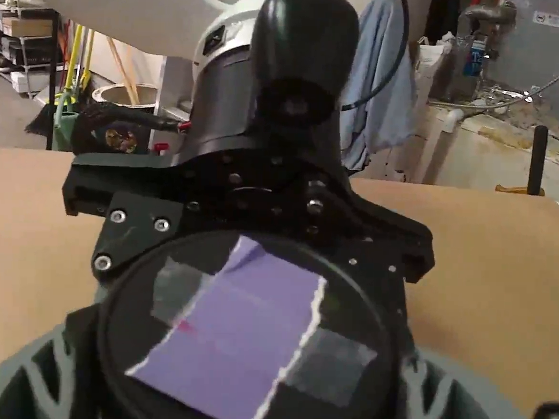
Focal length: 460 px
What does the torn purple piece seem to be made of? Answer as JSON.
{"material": "paper"}
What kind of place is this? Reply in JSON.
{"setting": "cluttered workshop or utility room"}
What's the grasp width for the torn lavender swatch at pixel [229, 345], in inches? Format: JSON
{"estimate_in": 1.1}
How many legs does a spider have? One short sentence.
A spider has eight legs.
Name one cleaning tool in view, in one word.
Broom
